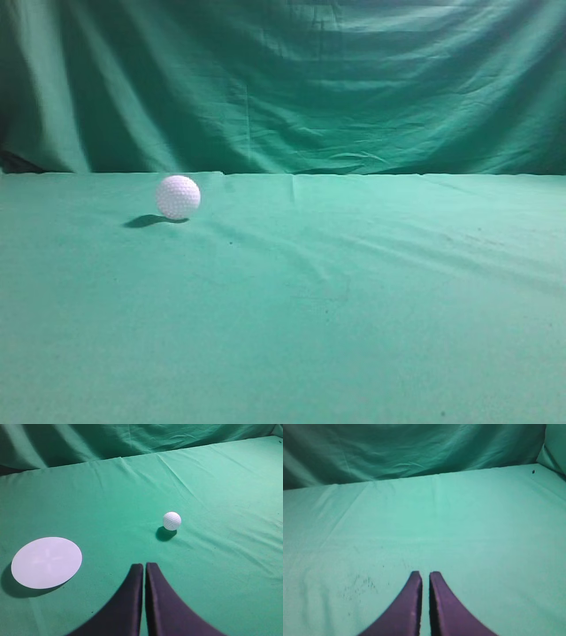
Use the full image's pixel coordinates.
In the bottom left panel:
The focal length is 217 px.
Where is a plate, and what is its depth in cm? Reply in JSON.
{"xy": [46, 561], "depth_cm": 40.0}
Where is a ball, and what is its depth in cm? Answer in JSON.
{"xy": [172, 521], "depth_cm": 44.2}
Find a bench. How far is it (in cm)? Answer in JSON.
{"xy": [221, 490], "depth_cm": 59.6}
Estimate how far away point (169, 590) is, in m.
0.09
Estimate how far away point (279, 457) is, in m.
0.75
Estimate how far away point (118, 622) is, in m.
0.07
